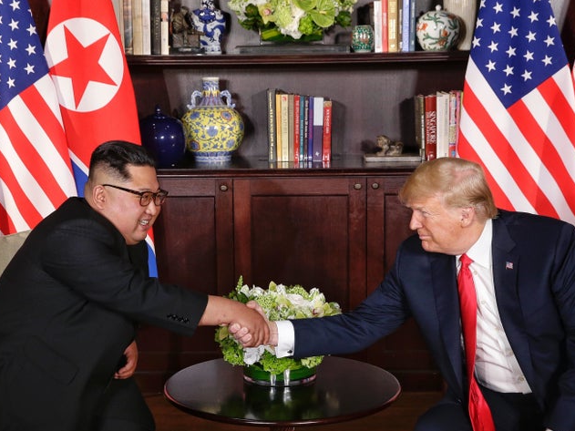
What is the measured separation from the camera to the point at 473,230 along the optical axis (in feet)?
8.56

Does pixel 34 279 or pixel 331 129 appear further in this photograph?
pixel 331 129

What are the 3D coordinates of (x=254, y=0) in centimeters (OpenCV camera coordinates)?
(-15, -97, 421)

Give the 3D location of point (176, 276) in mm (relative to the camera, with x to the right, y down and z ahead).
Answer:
(-522, 287, 4347)

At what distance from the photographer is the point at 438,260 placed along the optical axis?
2.71 metres

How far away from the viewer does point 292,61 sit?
4294 mm

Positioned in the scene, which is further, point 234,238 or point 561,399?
point 234,238

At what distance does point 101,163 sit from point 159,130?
172cm

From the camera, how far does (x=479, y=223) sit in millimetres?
2617

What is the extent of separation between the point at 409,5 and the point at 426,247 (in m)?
1.94

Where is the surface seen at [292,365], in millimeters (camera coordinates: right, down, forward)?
(14, 448, 2758)

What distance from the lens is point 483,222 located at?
263 cm

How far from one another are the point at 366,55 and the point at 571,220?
3.83 ft

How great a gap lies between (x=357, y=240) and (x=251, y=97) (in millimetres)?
958

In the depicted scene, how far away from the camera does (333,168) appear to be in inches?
166

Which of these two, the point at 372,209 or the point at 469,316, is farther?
the point at 372,209

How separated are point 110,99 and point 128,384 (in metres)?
1.61

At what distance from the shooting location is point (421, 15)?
440 cm

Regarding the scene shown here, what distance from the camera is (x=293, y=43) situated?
434 cm

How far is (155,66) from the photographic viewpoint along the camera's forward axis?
441 cm

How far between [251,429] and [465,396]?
56.2 inches
